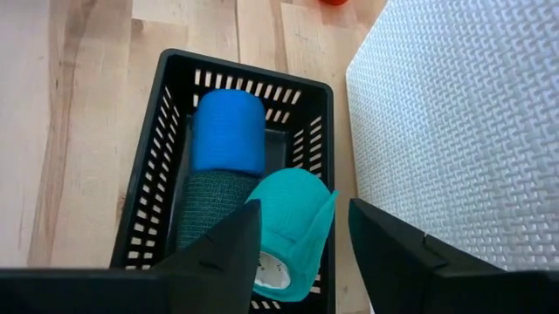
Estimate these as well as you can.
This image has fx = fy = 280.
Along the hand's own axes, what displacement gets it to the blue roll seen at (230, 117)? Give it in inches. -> Move the gripper 1.7 in left, 0.8 in up and 3.0 in forward.
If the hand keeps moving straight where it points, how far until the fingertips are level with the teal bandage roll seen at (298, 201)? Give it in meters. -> I'd say 0.023 m.
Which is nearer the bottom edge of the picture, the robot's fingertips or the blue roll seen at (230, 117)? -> The robot's fingertips are closer to the bottom edge than the blue roll seen at (230, 117).
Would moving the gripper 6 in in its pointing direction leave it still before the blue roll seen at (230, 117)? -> No.
